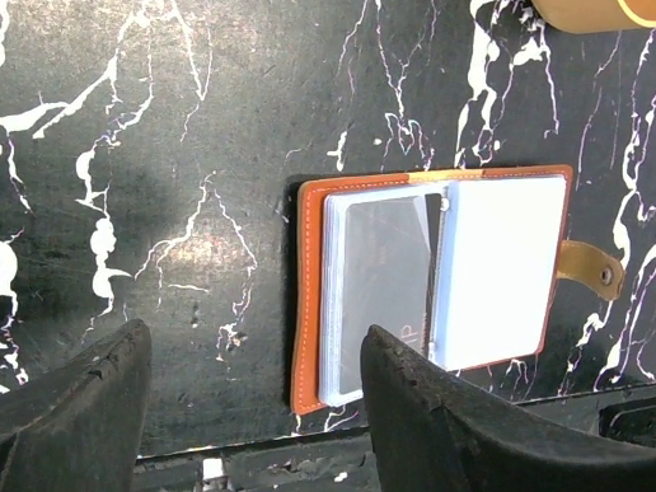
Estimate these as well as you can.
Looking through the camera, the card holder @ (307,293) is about 0.226 metres away.
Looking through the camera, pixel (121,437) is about 0.113 metres away.
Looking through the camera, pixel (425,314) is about 0.263 metres away.
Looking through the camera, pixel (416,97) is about 0.247 metres away.
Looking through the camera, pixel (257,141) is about 0.209 metres away.
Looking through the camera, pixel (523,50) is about 0.274 metres away.
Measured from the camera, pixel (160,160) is 0.191 metres away.
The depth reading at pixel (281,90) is 0.210 metres.
